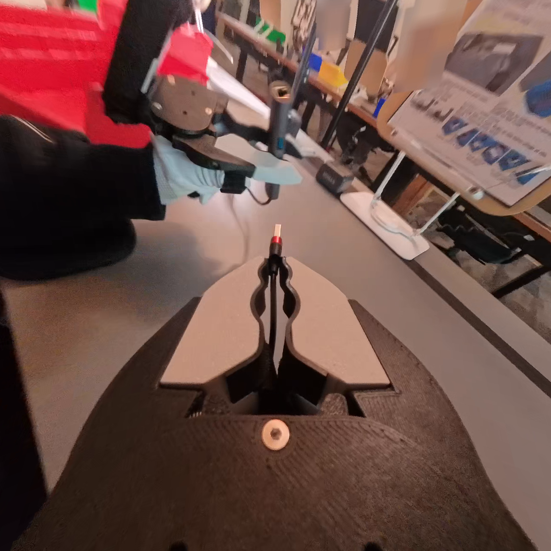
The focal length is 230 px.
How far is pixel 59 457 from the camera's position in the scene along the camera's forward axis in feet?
0.501

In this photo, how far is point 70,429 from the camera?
0.163 m

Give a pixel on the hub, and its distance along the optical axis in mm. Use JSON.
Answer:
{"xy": [278, 119], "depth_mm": 203}

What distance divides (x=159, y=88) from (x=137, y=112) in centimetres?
3.0

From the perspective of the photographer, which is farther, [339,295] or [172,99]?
[172,99]

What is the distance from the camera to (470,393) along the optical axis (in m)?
0.324

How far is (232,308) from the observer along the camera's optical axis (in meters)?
0.090

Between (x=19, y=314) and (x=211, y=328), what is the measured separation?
0.222m

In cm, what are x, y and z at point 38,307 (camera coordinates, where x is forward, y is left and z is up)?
(20.0, 20.6, -2.8)

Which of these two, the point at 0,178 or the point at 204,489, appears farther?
the point at 0,178

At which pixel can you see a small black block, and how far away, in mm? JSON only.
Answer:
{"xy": [332, 178], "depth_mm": 557}

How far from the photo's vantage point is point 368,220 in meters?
0.542

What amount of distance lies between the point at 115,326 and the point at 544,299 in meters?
4.010

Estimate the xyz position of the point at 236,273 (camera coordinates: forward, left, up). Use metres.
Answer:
(0.110, 0.019, 0.001)

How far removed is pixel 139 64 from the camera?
0.165m

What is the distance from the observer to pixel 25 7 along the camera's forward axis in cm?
33.4

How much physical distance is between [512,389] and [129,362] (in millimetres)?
528

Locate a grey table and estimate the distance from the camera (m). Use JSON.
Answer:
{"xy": [358, 268], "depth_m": 0.415}

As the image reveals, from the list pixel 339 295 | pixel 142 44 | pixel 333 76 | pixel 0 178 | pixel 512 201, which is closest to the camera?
pixel 339 295

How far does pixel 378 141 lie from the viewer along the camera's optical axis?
5.525 feet
